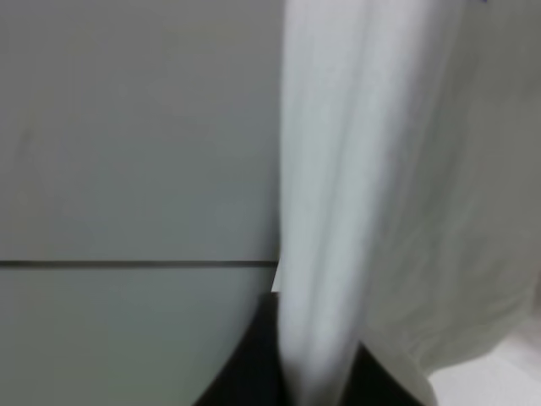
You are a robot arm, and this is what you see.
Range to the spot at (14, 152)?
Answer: Roughly 31.6 cm.
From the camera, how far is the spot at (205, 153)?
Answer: I'd say 37.5 cm.
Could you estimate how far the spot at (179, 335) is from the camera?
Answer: It's about 41.1 cm away.
